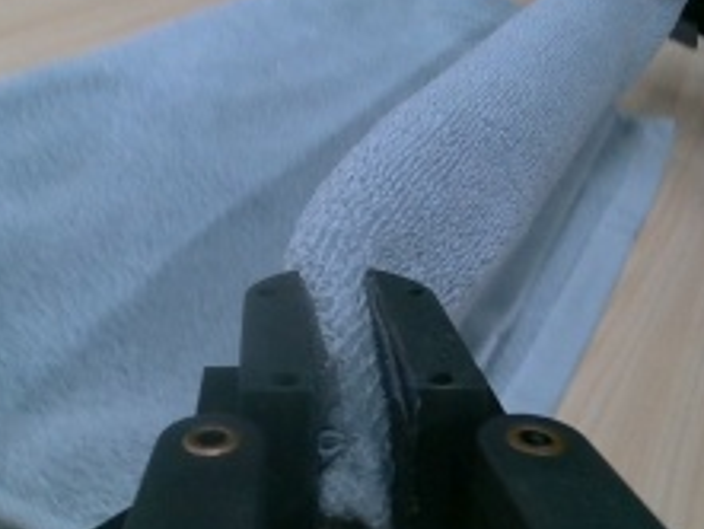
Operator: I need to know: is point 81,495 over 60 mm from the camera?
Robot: yep
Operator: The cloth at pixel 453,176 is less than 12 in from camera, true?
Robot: yep
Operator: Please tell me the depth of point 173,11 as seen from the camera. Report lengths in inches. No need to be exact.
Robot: 13 in
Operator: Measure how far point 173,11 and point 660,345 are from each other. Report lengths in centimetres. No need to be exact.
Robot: 26 cm
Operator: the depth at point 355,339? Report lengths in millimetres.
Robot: 105 mm
